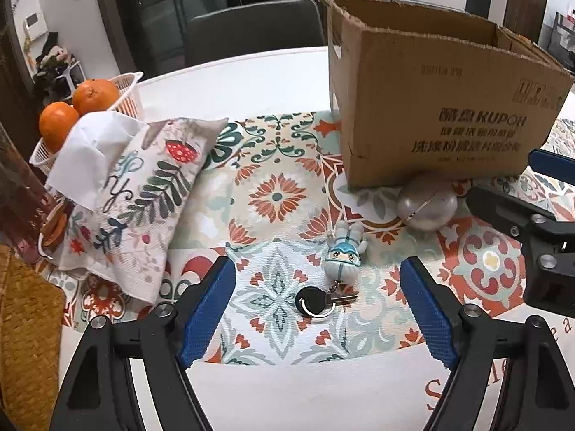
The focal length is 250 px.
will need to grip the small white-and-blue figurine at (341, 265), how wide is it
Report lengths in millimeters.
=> 23 mm
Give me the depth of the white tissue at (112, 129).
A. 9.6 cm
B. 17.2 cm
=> B
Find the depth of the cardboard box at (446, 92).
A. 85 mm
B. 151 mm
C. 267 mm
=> B
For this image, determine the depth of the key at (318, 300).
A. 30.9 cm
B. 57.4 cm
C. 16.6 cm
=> C
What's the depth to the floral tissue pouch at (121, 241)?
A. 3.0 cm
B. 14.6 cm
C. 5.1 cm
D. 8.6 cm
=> B
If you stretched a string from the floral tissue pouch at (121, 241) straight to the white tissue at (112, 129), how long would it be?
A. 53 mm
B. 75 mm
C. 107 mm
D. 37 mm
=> C
